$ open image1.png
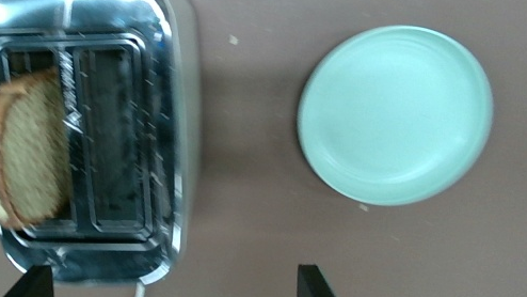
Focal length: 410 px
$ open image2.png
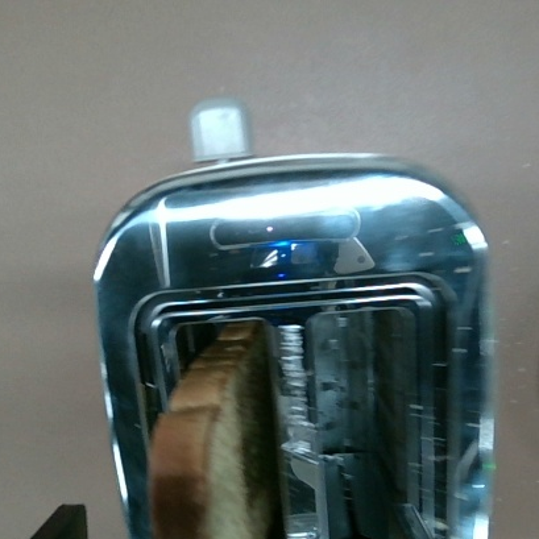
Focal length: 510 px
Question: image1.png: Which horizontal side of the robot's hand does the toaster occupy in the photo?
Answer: left

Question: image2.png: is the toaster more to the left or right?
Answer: right

